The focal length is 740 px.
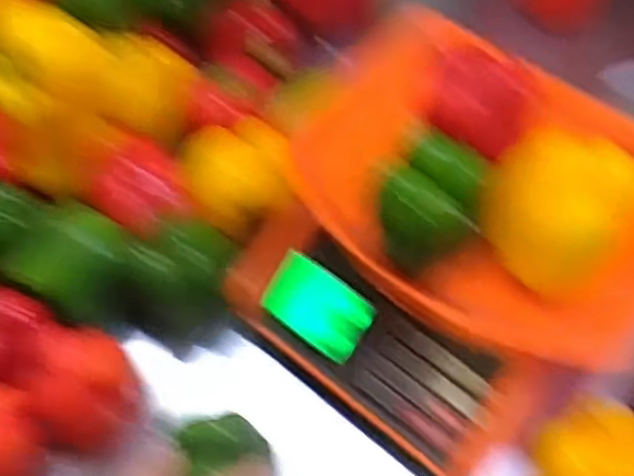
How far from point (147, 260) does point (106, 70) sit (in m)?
0.179

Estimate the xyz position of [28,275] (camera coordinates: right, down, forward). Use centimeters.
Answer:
(-22.1, 3.0, 57.7)

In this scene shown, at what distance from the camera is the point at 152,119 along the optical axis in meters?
0.696

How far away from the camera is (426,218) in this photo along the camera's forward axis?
448mm

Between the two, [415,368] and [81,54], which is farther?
[81,54]

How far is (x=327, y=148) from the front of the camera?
565mm

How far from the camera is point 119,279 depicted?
56.7 centimetres

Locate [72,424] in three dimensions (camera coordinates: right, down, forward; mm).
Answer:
(-178, 136, 534)

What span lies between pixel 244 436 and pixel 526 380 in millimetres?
198

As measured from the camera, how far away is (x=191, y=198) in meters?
0.622

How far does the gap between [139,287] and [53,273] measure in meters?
0.071

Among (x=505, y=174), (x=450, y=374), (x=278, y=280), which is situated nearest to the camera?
(x=505, y=174)

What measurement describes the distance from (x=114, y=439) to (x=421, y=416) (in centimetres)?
23.4

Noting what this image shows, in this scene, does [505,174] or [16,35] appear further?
[16,35]

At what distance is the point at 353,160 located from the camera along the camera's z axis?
1.805ft

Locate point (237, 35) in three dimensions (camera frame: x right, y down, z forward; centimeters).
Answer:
(-7.6, -19.3, 74.2)

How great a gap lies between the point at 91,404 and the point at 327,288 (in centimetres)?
19.5

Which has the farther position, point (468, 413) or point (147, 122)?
point (147, 122)

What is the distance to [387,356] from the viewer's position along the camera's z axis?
0.536 m

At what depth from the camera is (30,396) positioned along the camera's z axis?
52.1 cm

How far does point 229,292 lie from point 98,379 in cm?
11.7

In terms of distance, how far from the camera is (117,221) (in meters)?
0.623

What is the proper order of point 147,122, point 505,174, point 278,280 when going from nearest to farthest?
1. point 505,174
2. point 278,280
3. point 147,122
